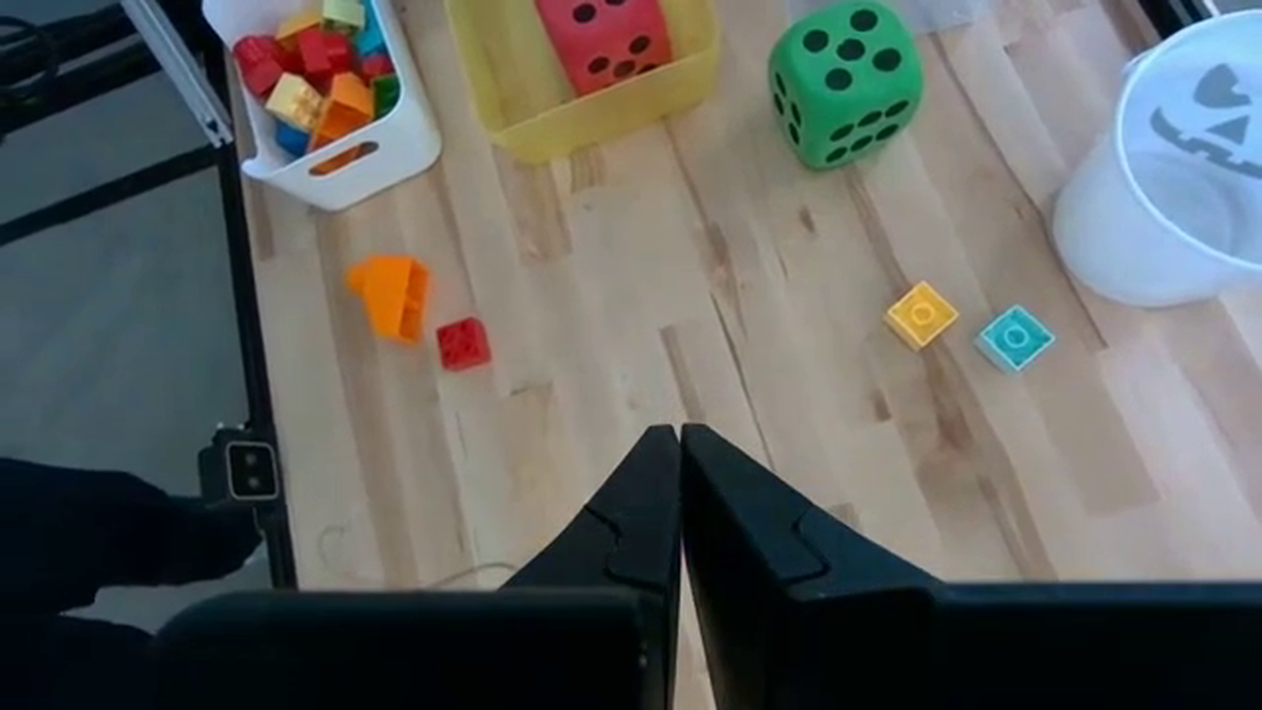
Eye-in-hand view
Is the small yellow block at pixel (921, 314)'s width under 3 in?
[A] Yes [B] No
A
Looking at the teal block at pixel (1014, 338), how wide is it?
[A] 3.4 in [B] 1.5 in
B
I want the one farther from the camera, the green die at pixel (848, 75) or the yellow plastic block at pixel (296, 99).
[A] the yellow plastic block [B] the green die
A
